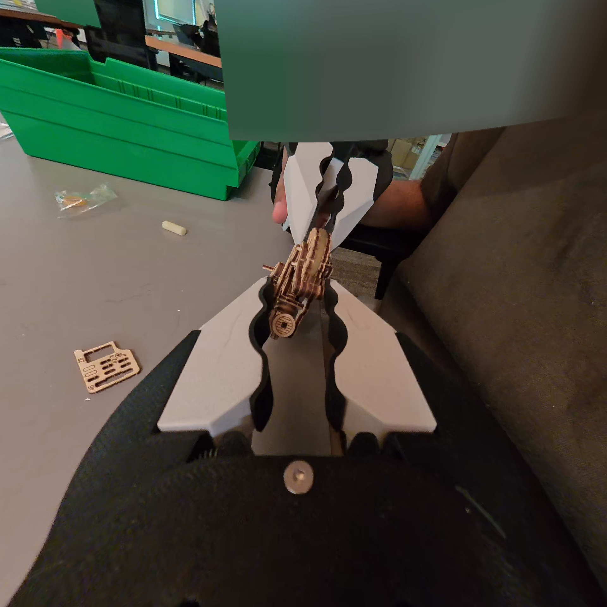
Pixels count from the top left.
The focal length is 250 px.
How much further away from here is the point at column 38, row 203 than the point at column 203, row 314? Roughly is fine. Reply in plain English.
Close to 5 cm.
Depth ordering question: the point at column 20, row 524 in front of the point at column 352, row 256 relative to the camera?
yes
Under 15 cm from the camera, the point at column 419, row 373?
yes
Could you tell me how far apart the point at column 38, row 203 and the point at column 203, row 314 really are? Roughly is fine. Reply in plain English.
~24 cm
